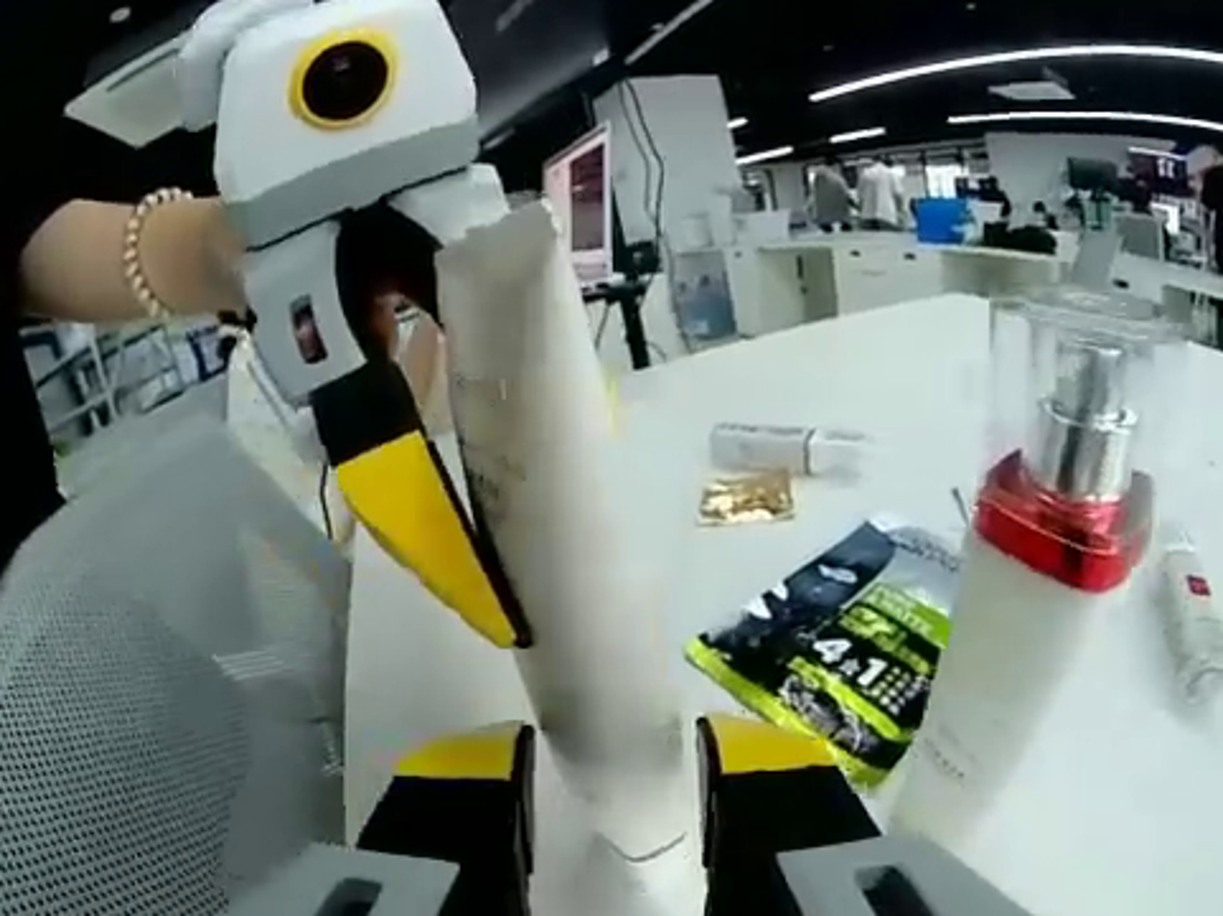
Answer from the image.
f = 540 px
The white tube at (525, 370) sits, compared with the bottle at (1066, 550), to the left in the photo.
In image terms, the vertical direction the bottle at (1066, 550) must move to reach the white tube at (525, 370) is up.
